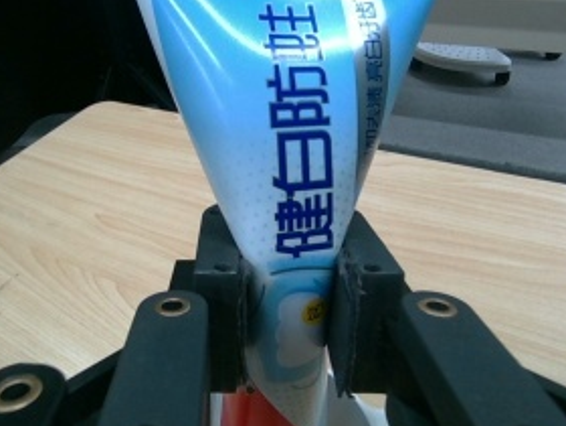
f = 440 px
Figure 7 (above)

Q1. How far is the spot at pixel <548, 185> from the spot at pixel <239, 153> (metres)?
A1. 0.4 meters.

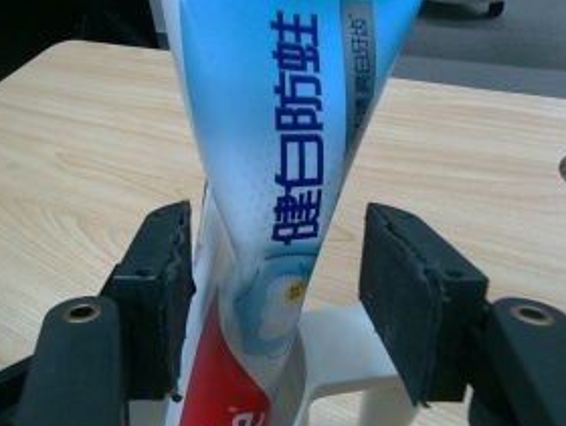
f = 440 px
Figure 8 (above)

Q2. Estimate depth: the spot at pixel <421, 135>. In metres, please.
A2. 0.3 meters.

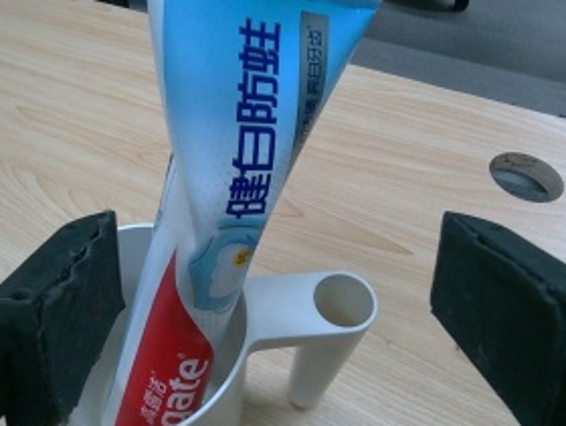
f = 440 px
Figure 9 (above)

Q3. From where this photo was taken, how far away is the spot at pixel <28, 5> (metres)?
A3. 0.4 meters.

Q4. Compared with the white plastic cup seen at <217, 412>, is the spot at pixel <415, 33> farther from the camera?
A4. Yes.

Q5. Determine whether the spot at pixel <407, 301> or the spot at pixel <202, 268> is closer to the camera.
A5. The spot at pixel <202, 268>.

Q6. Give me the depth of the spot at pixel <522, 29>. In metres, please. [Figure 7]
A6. 1.3 meters.

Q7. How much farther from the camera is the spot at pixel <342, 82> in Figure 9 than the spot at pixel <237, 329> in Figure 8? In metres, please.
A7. 0.3 meters.

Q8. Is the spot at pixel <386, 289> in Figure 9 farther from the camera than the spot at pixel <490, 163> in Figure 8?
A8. No.

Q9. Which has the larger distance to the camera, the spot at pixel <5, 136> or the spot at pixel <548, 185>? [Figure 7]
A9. The spot at pixel <5, 136>.

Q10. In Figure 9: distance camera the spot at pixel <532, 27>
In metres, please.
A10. 1.7 meters.

